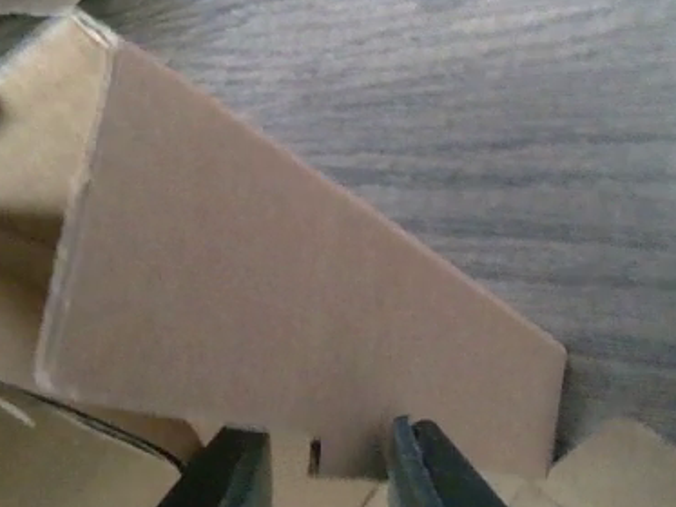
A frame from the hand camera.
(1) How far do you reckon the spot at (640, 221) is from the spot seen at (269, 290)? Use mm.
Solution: 112 millimeters
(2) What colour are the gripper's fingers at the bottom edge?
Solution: Dark grey or black
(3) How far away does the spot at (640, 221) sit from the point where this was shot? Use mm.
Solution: 156 millimeters
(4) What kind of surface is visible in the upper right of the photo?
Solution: It is a grey surface with a streaky, wood-grain look.
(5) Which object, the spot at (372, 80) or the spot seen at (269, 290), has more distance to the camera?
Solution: the spot at (372, 80)
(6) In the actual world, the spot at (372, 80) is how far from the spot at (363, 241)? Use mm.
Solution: 131 millimeters
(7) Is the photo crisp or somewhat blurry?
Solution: Somewhat blurry
